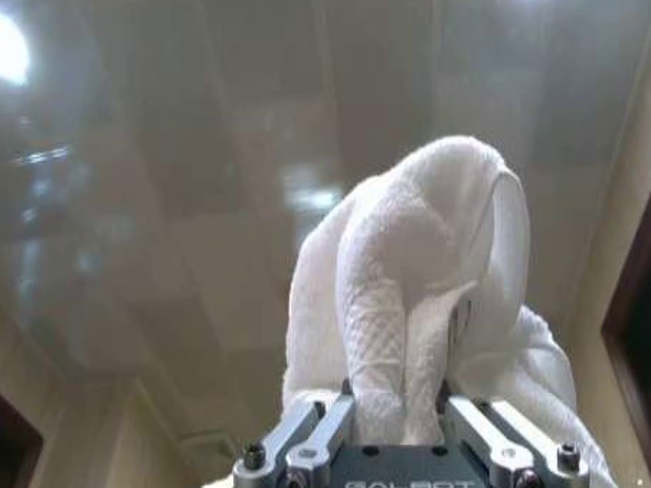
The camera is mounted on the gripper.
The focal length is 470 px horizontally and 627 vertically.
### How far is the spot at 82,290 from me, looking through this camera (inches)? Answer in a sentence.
The spot at 82,290 is at a depth of 67 inches.

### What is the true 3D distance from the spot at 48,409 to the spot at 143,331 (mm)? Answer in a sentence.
Going straight from the spot at 48,409 to the spot at 143,331 covers 457 millimeters.

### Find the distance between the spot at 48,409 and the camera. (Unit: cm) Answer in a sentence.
Seen from the camera, the spot at 48,409 lies at a depth of 192 centimeters.

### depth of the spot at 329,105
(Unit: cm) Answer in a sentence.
Looking through the camera, the spot at 329,105 is about 127 centimeters away.

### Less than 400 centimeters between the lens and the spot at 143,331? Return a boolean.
True

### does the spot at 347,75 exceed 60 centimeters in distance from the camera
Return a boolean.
True

